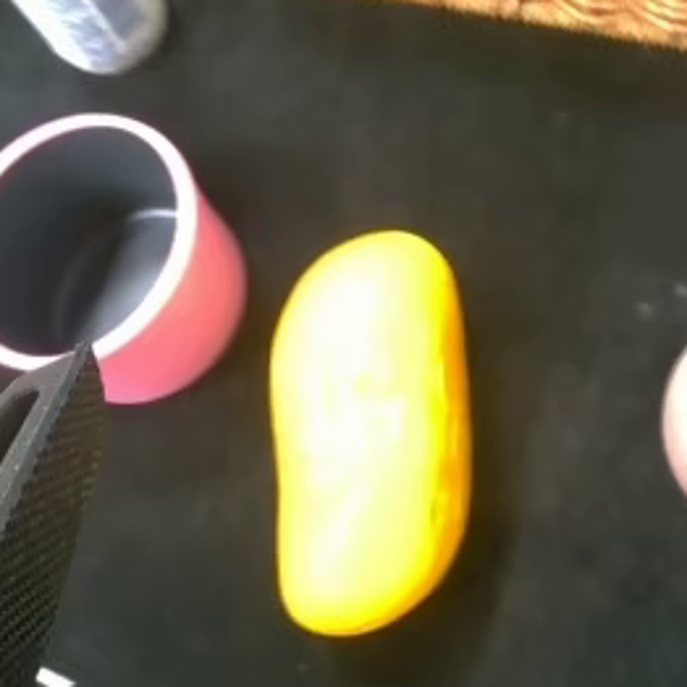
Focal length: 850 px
How broad is the yellow fruit (cm)?
5.5cm.
how long is the yellow fruit
In cm, please.
11.2cm.
